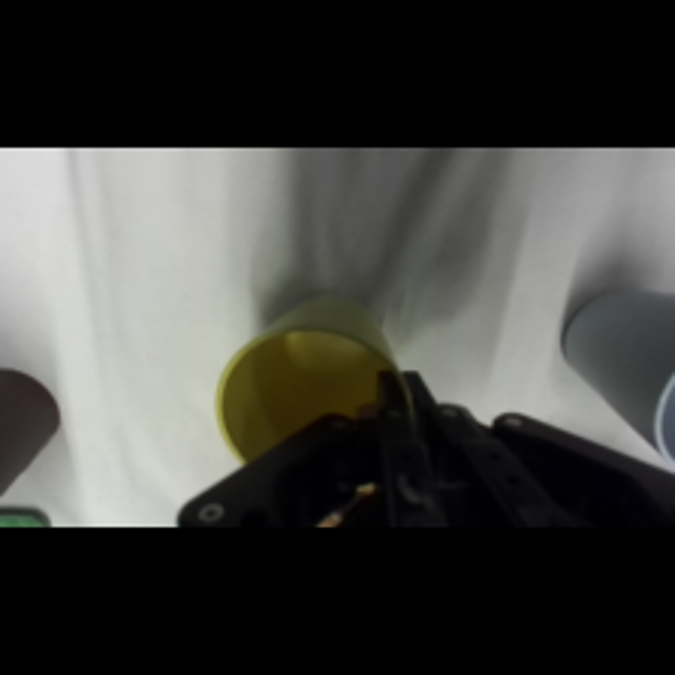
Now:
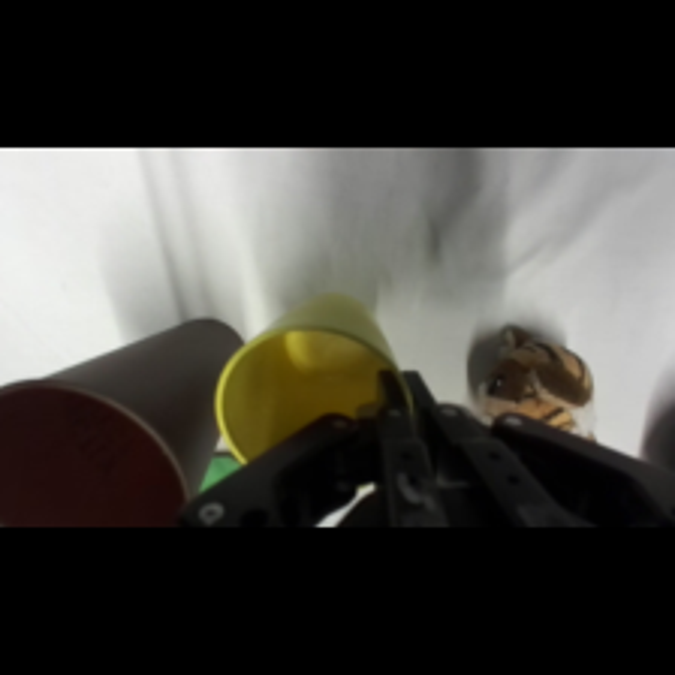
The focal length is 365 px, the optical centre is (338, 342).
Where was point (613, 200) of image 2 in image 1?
[434, 326]
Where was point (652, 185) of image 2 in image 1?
[468, 319]
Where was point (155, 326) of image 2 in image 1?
out of view
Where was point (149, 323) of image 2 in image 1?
out of view
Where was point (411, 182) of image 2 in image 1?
[247, 274]
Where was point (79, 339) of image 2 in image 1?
out of view
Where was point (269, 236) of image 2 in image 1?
[90, 298]
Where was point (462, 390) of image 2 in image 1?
hidden
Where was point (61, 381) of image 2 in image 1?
out of view
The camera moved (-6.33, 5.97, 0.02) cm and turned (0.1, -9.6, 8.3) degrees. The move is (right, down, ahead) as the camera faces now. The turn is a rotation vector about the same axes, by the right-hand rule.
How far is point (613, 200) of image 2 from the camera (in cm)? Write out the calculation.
In image 1: (434, 326)
Lens distortion: small
Corrected for the turn = (434, 326) rotated by (-0.1, 9.6, -8.3) degrees = (499, 307)
Shift in x = 499 - 613 = -114 px
Pixels from centre = 499 - 338 = 161 px
Depth = (focal length * move right - pixels from centre * move ahead) / shift = (365 * (-6.33) - 161 * 0.02) / (-114) = (-2310.45 - 3.22) / (-114) = -2313.67 / (-114) = 20.3 cm
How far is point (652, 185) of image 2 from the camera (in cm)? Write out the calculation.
In image 1: (468, 319)
Lens distortion: small
Corrected for the turn = (468, 319) rotated by (-0.1, 9.6, -8.3) degrees = (537, 293)
Shift in x = 537 - 652 = -115 px
Pixels from centre = 537 - 338 = 199 px
Depth = (focal length * move right - pixels from centre * move ahead) / shift = (365 * (-6.33) - 199 * 0.02) / (-115) = (-2310.45 - 3.98) / (-115) = -2314.43 / (-115) = 20.1 cm
